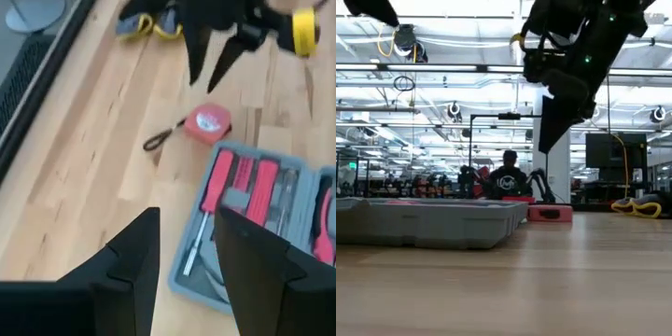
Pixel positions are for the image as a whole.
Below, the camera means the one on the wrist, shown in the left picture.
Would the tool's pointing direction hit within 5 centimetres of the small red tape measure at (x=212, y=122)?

No

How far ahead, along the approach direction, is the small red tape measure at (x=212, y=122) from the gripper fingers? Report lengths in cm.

35.3 centimetres

